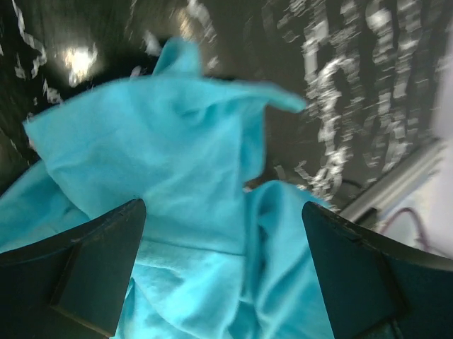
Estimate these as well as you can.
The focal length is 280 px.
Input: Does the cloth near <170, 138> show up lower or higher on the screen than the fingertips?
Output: Higher
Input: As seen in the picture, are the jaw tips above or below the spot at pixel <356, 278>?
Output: Above
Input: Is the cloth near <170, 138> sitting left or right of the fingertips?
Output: Left
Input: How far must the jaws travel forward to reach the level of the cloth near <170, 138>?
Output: 31 mm
